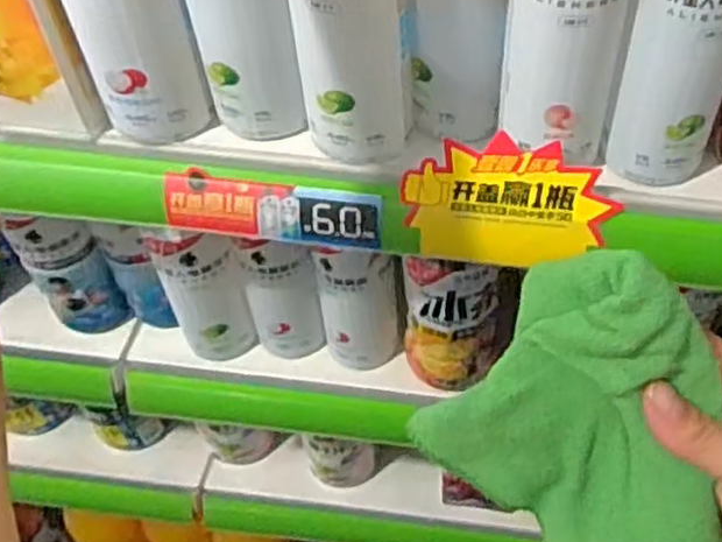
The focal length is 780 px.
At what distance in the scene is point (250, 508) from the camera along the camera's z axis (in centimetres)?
109.3

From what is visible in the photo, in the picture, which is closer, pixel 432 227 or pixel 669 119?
pixel 669 119

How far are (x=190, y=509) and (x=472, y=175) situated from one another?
2.520ft

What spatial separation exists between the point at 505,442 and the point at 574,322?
0.060 m

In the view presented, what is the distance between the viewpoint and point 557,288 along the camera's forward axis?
28.8cm

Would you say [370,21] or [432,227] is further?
[432,227]

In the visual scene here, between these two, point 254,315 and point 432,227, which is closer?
point 432,227

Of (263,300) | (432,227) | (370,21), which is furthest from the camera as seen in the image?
(263,300)

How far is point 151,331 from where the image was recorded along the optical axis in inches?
32.48

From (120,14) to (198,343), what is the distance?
14.86 inches

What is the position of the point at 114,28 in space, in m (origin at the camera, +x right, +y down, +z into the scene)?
(-0.136, -0.138, 0.463)

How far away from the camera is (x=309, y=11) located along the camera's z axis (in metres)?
0.426

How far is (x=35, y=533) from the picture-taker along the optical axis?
1.394m

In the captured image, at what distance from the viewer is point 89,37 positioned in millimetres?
479

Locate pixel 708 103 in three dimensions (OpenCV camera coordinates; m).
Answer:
(0.202, -0.097, 0.426)

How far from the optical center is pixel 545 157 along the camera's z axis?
0.460m

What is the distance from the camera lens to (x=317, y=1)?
1.357 feet

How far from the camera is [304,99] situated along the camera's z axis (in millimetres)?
494

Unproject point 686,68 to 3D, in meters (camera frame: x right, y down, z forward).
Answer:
(0.179, -0.112, 0.405)

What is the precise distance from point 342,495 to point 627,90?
0.764 metres

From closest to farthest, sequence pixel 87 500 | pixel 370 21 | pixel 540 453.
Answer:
1. pixel 540 453
2. pixel 370 21
3. pixel 87 500

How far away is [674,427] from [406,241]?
261mm

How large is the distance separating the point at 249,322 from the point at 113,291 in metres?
0.134
